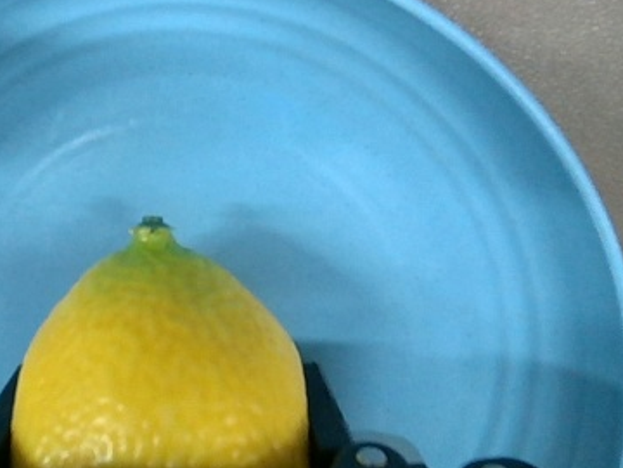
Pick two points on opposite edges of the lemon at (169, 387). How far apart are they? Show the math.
Physical span ≈ 5.3 cm
Edges: (16, 387), (305, 387)
Span in the image = 305 - 16 = 289 px
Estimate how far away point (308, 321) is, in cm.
16.3
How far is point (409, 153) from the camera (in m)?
0.151
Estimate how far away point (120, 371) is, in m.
0.113
